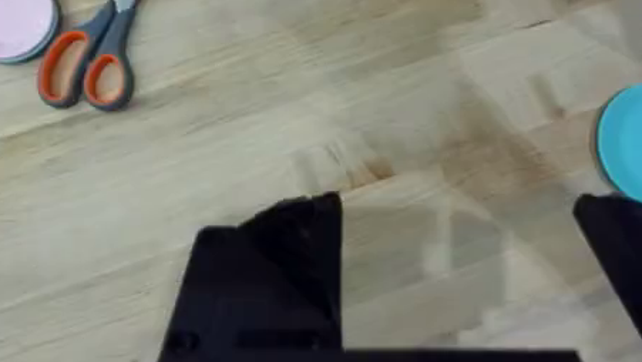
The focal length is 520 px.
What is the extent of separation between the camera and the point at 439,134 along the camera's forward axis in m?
0.452

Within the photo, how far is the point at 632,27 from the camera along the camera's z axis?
0.465m

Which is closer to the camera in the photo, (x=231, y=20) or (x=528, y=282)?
(x=528, y=282)

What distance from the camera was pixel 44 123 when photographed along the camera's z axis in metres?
0.453

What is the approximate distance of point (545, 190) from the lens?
1.459 ft

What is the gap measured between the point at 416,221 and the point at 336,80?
142 millimetres

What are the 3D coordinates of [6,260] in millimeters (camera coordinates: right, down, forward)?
(-257, 64, 437)

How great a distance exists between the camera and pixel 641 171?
44.2cm

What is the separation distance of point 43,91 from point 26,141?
0.150 feet

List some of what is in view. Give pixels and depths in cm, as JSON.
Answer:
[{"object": "pink dish", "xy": [6, 14], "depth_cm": 45.4}]

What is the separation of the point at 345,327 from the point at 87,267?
21.7cm

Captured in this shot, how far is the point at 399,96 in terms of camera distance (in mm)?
456

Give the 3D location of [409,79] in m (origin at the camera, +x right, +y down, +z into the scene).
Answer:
(0.079, -0.091, 0.459)

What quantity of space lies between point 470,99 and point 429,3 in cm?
9.7

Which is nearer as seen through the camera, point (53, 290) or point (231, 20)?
point (53, 290)

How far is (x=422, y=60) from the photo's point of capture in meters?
0.461

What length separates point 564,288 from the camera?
433 mm
